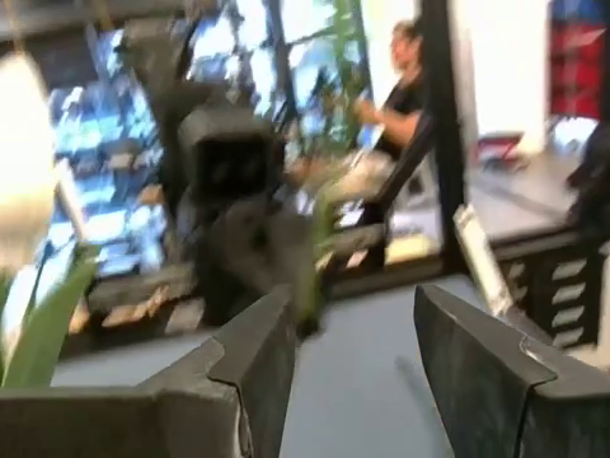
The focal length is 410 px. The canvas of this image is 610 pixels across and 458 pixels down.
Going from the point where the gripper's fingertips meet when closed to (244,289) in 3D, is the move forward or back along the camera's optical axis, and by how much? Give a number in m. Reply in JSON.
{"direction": "forward", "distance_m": 0.100}

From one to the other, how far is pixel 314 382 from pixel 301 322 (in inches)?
12.34

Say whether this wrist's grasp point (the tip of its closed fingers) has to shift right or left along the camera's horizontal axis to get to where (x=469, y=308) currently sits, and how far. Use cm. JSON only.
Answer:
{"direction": "right", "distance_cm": 2.2}

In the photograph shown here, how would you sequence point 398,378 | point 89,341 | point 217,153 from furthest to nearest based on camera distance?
point 89,341, point 398,378, point 217,153

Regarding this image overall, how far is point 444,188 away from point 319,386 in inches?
12.72

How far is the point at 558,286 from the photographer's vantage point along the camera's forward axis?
0.62m

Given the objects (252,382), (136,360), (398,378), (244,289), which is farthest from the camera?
(136,360)

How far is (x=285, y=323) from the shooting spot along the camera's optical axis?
8.6 cm

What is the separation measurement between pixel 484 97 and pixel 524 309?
143.85 inches

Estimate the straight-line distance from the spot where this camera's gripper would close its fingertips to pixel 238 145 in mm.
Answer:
150

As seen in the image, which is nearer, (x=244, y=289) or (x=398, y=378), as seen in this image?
(x=244, y=289)

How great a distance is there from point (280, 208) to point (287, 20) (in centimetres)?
274.4

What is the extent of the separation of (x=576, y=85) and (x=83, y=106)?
4439 mm

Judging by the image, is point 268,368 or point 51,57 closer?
point 268,368

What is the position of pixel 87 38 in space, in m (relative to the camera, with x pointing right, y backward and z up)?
(-1.926, -3.682, 1.680)

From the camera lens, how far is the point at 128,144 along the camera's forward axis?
3.88 metres

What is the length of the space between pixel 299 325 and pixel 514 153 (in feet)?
13.94

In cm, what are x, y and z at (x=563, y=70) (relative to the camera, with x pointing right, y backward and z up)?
(230.0, -357.8, 140.7)

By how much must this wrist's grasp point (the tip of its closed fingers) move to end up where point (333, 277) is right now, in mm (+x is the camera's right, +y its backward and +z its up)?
(32, -537, -57)

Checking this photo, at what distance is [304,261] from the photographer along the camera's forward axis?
0.21 m

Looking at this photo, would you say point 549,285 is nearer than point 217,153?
No

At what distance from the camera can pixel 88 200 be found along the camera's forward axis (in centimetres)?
396.8

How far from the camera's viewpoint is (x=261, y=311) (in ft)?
0.29

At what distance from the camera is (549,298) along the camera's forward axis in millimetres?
628

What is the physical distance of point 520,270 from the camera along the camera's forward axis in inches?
24.42

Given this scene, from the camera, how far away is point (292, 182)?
261mm

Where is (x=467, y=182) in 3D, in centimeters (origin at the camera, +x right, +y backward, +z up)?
(23.1, -58.1, 6.6)
